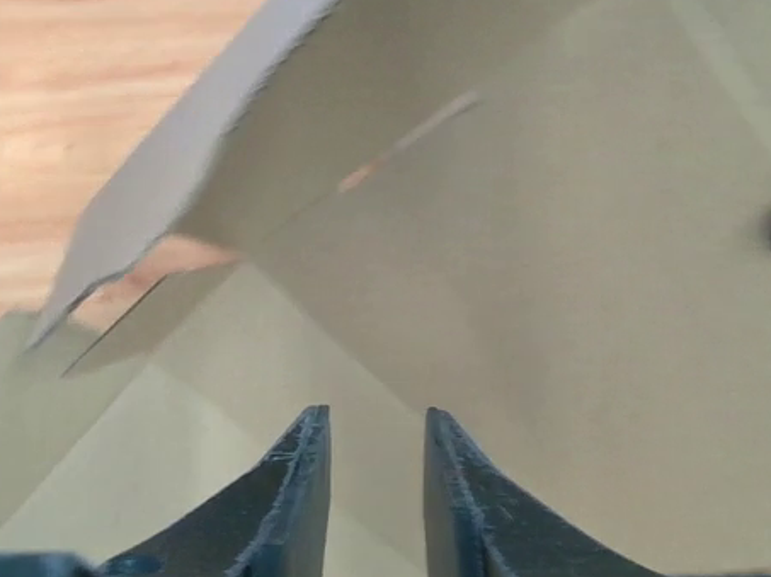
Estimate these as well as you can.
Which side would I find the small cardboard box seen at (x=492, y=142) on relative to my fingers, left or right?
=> My answer: right.
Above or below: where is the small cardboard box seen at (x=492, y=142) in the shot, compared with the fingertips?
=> In the shot, the small cardboard box seen at (x=492, y=142) is above the fingertips.
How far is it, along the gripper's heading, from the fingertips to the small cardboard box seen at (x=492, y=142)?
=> 9.6 cm or so.
